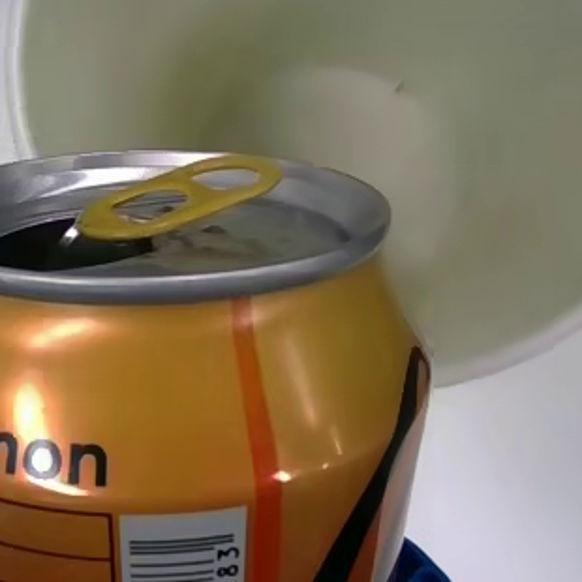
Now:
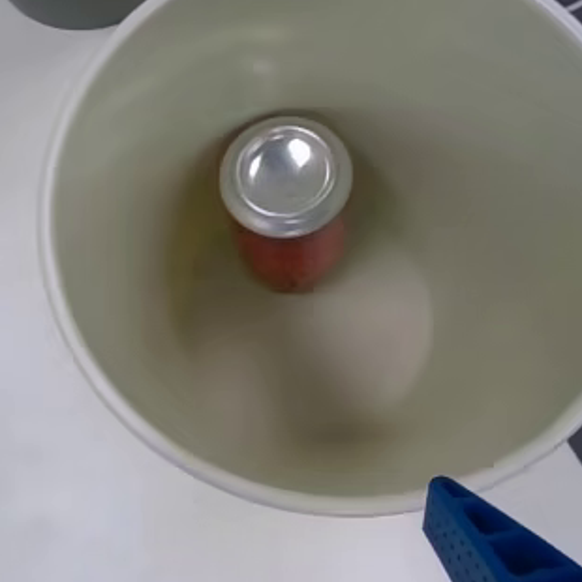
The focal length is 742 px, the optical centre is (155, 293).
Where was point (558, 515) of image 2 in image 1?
out of view
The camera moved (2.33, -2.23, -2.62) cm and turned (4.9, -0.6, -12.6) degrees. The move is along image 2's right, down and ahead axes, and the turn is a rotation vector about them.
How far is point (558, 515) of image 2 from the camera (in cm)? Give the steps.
Same point in image 1: out of view, so can't triangulate
Estimated depth ~ 42.8 cm
